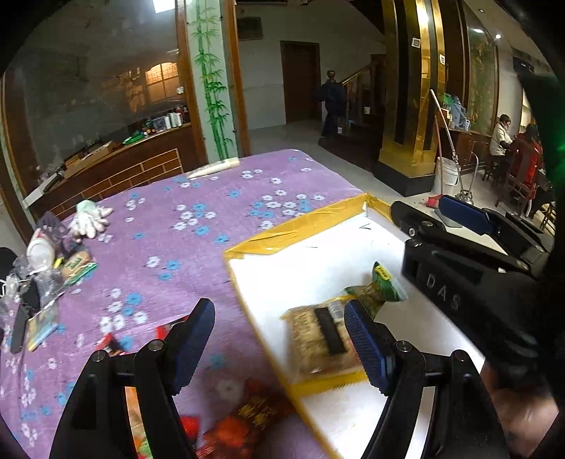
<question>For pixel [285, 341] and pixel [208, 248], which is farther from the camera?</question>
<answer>pixel [208, 248]</answer>
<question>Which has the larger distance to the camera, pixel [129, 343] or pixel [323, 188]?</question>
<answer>pixel [323, 188]</answer>
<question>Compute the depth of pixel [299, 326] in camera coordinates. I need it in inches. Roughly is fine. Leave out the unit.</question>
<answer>7</answer>
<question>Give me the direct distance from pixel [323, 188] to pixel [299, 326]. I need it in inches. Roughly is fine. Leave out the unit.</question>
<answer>12</answer>
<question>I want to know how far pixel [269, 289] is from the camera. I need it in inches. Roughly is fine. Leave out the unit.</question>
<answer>10</answer>
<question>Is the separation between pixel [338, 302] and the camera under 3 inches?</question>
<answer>No.</answer>
